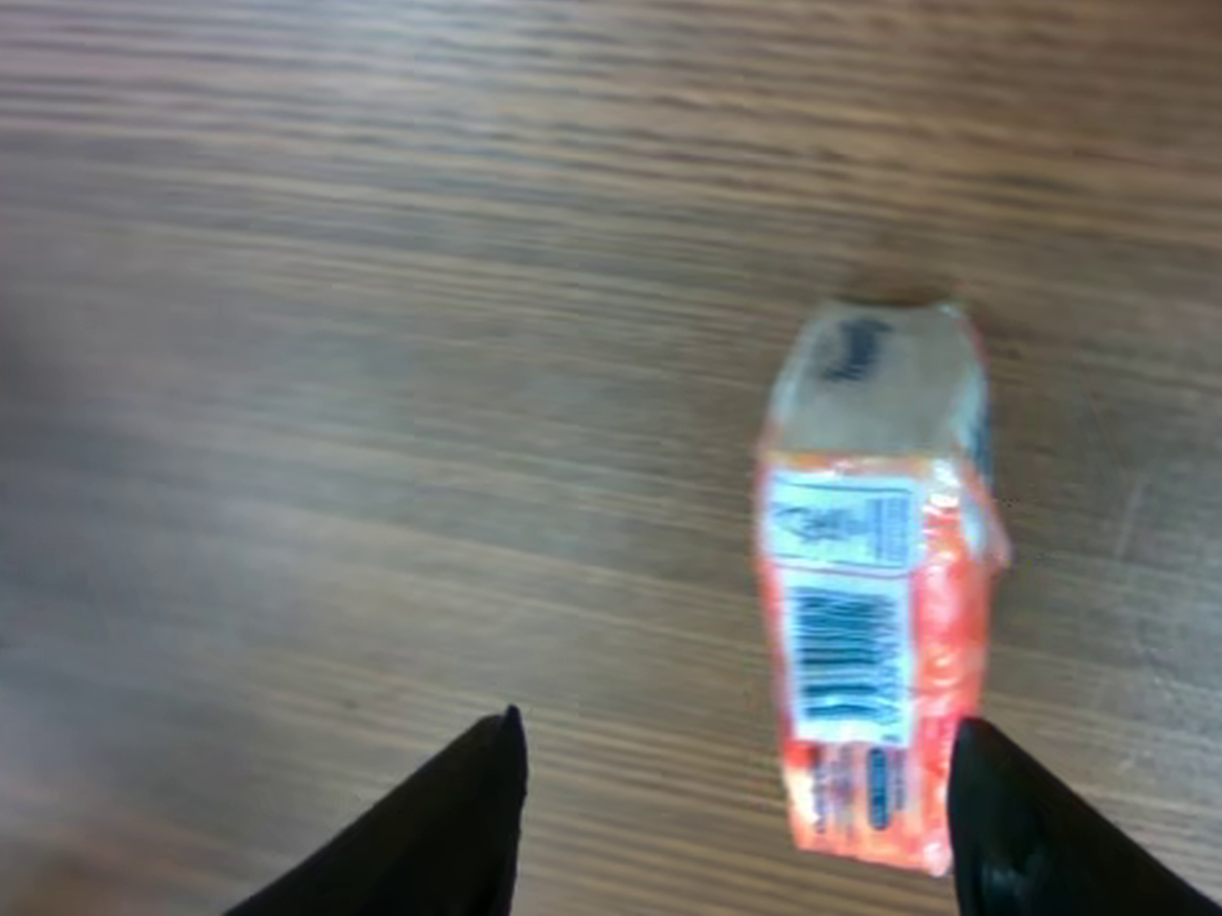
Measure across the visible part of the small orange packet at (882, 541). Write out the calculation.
Actual size ≈ 8.6 cm
Endpoints: (882, 307), (882, 863)
Size in the image = 863 - 307 = 556 px
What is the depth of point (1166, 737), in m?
0.171
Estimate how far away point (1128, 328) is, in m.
0.134
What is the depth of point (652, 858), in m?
0.227
